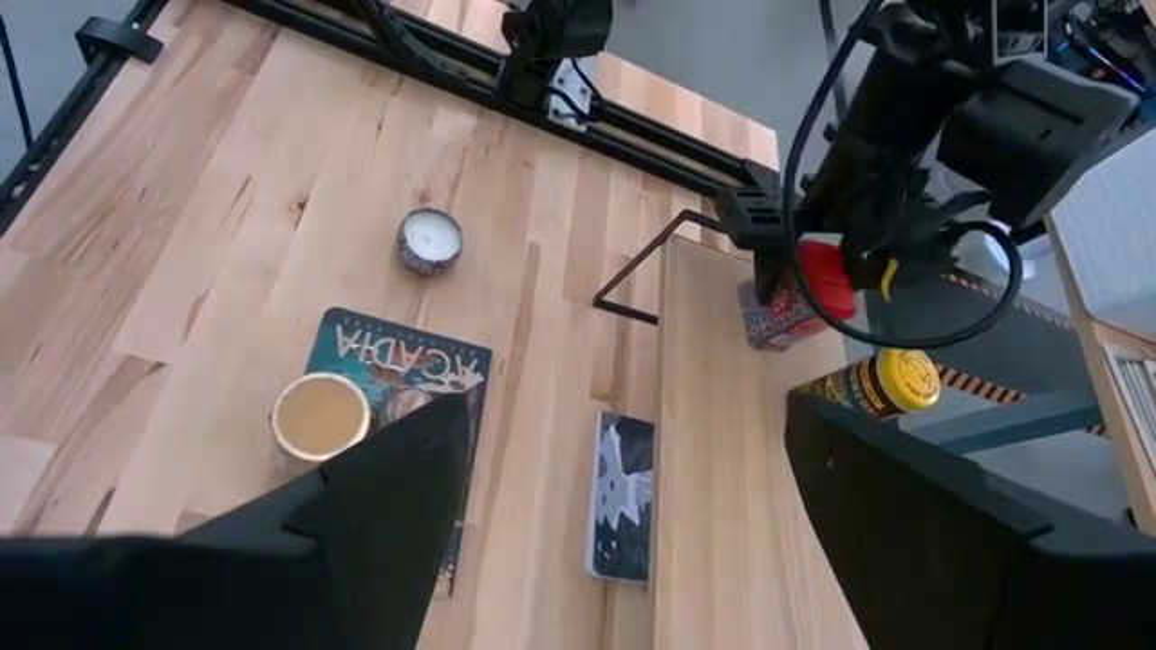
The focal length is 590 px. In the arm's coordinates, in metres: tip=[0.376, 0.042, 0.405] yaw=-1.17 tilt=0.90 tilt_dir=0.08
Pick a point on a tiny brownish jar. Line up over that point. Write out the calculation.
Tiny brownish jar: pixel (885, 387)
Where the gripper would land: (387, 579)
Error right in the picture ≈ 0.295 m
Error up in the picture ≈ 0.118 m
Picture right, in the arm's axes = (cos(yaw), sin(yaw)) = (cos(-1.17), sin(-1.17)) = (0.390, -0.921)
Picture up, in the arm's axes = (-sin(yaw), cos(yaw)) = (0.921, 0.390)
Move = error right × picture right + error up × picture up = 0.295 × (0.390, -0.921) + 0.118 × (0.921, 0.390) = (0.224, -0.226) m
Target = tip + move = (0.376, 0.042) + (0.224, -0.226) = (0.600, -0.184) m
Length of the move = √(0.224² + (-0.226)²) = 0.318 m
Lined up already (within 0.02 m)? 0.318 ≥ 0.02, so no
